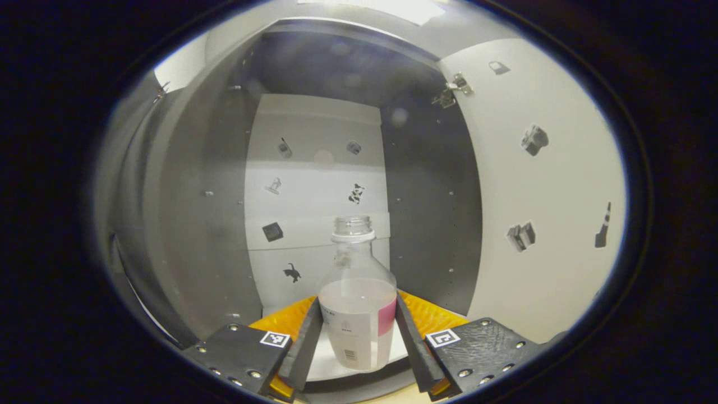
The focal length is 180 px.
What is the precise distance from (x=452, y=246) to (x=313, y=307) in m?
0.341

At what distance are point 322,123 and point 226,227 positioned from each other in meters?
0.445

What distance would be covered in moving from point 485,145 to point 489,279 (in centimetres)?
28.5

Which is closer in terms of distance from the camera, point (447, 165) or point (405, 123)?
point (447, 165)

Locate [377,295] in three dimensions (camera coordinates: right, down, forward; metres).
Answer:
(0.013, 0.072, 0.111)

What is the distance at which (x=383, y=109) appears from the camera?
562mm

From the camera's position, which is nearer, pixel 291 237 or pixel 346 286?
pixel 346 286

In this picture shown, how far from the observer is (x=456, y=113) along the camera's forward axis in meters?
0.297

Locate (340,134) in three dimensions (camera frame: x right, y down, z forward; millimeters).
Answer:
(-55, -255, 530)

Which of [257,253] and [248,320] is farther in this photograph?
[257,253]

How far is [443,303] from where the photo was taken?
0.354 meters

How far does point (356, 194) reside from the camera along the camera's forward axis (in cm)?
53.7

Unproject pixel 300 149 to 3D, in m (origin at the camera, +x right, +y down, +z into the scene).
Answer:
(-0.165, -0.181, 0.471)

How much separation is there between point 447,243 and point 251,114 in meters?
0.601

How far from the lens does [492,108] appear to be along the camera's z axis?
0.213 m

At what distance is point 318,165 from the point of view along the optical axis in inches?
19.41

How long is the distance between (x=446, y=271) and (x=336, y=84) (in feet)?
2.106

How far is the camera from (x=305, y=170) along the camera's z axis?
47.5 centimetres

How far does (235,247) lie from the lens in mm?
265

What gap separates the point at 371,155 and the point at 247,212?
0.427m

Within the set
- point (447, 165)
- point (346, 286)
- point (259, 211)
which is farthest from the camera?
point (259, 211)

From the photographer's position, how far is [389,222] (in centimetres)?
57.7

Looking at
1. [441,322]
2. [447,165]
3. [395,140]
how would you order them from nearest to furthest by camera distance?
[441,322] < [447,165] < [395,140]
